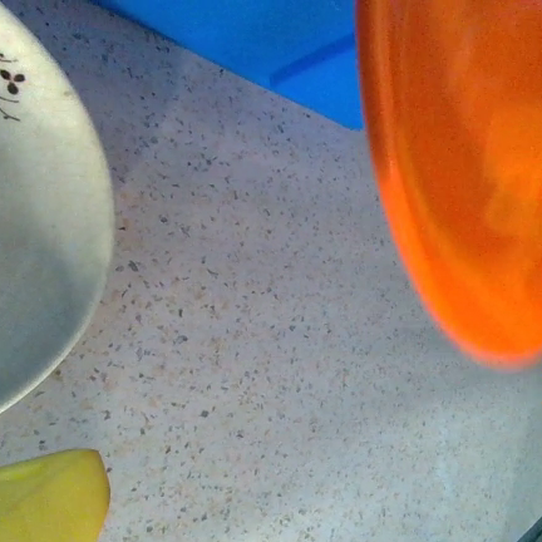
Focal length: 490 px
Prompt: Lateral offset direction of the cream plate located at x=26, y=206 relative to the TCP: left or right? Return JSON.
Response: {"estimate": "left"}

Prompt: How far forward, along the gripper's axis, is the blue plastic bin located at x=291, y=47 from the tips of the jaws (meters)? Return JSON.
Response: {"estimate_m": 0.185}

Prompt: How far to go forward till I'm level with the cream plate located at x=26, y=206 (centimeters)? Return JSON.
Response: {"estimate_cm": 9.8}

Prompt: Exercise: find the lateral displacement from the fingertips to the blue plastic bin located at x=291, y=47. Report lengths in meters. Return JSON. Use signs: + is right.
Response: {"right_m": -0.027}

